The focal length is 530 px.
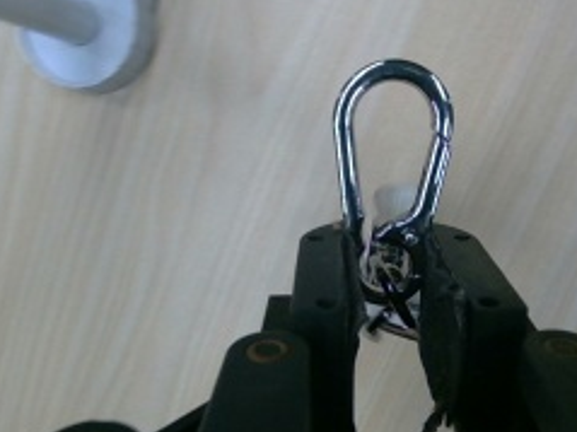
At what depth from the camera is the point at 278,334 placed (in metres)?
0.08

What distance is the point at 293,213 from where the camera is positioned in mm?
241

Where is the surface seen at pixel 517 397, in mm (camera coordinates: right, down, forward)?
(33, 26, 71)

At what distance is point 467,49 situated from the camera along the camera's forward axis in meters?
0.21

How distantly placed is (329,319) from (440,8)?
181mm

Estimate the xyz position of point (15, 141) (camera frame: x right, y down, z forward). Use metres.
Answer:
(-0.132, -0.036, 0.272)

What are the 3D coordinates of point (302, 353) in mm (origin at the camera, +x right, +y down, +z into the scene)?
(2, 19, 71)

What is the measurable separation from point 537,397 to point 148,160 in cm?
22.1

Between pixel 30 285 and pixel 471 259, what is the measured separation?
0.821 ft

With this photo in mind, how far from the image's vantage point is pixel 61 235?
271mm

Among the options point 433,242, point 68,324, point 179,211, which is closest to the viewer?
point 433,242

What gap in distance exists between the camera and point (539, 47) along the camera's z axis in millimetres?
207

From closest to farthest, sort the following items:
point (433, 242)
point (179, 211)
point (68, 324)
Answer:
point (433, 242), point (179, 211), point (68, 324)

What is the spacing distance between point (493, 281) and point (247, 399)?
44 mm

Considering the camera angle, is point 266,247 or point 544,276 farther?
point 266,247

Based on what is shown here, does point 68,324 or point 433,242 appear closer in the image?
point 433,242

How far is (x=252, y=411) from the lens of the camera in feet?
0.20

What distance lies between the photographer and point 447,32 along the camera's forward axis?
21.5 centimetres

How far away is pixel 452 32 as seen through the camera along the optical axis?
0.705 ft

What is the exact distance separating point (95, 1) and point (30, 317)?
158mm

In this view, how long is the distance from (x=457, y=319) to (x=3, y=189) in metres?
0.26

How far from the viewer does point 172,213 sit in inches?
10.06

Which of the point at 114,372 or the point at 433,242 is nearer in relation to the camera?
the point at 433,242
